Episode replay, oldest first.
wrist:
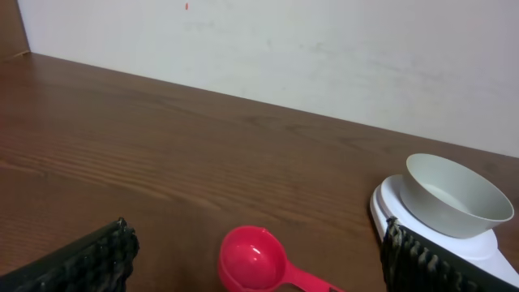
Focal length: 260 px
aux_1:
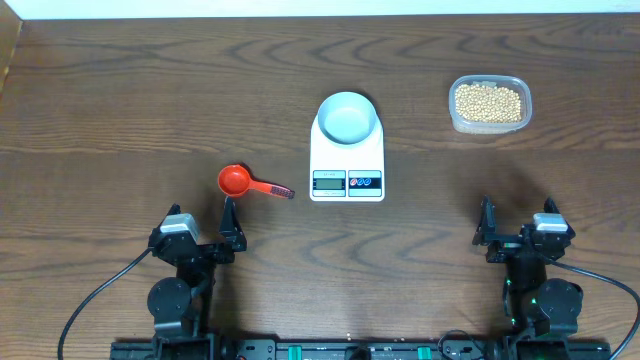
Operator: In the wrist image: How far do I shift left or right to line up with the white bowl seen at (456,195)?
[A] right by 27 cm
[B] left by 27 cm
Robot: A
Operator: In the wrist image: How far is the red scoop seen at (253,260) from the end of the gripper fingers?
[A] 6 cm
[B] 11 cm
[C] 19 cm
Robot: C
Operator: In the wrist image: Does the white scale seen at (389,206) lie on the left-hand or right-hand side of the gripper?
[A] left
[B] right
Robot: B
